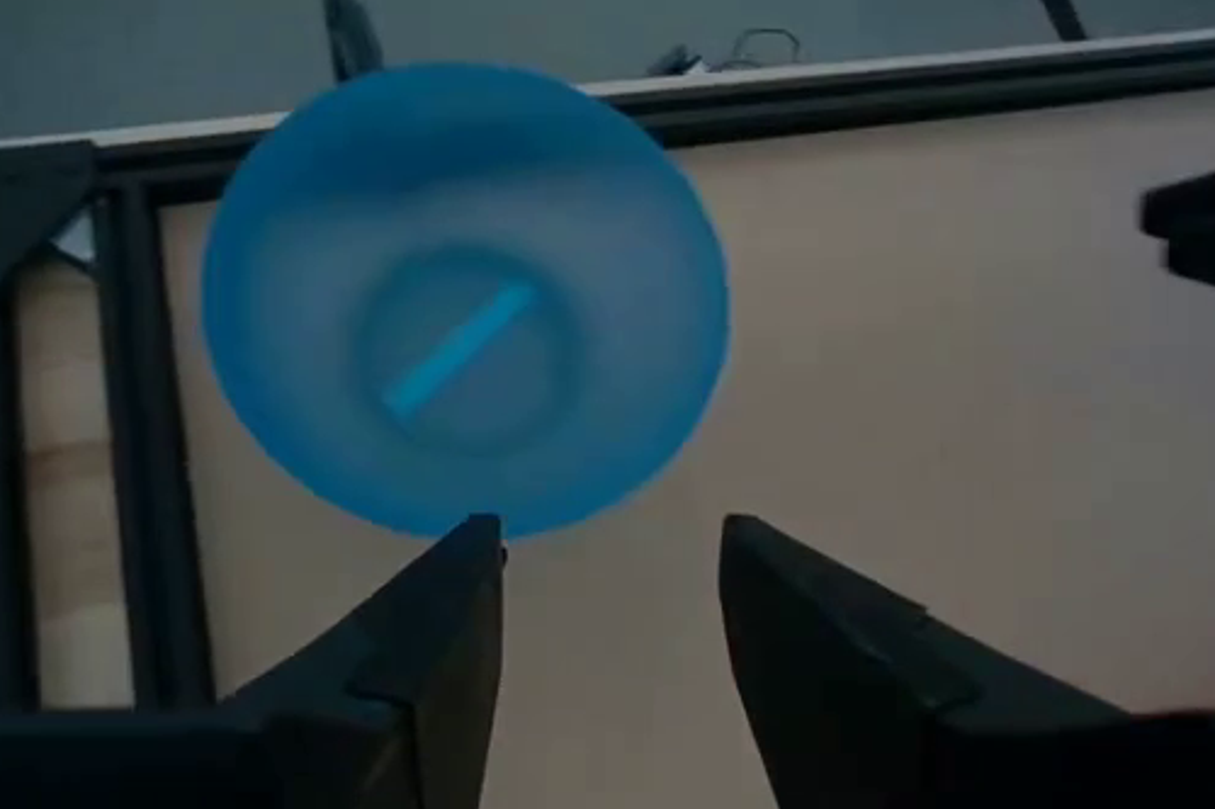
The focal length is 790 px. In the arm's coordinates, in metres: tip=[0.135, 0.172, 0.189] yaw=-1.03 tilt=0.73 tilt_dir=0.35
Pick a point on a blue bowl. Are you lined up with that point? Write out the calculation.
Blue bowl: at (462, 275)
Spot straight below the gripper: (491, 660)
Offset right in the picture ≈ -0.017 m
Offset up in the picture ≈ 0.156 m
Picture right, in the arm's axes = (cos(yaw), sin(yaw)) = (cos(-1.03), sin(-1.03)) = (0.515, -0.857)
Picture up, in the arm's axes = (-sin(yaw), cos(yaw)) = (0.857, 0.515)
Move = offset right * picture right + offset up * picture up = -0.017 * (0.515, -0.857) + 0.156 * (0.857, 0.515) = (0.125, 0.095) m
Goal = tip + move = (0.135, 0.172) + (0.125, 0.095) = (0.260, 0.267) m
Distance to move = sqrt(0.125^2 + 0.095^2) = 0.157 m
Lined up (within 0.02 m)? 0.157 >= 0.02, so no
